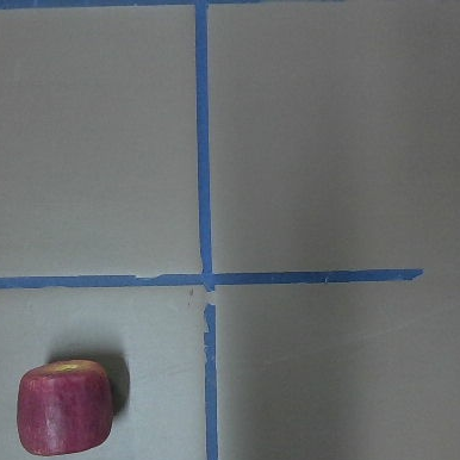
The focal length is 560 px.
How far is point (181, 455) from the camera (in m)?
0.49
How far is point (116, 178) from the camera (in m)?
0.47
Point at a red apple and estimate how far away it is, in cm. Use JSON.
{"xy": [64, 411], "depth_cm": 42.9}
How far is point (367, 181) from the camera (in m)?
0.47
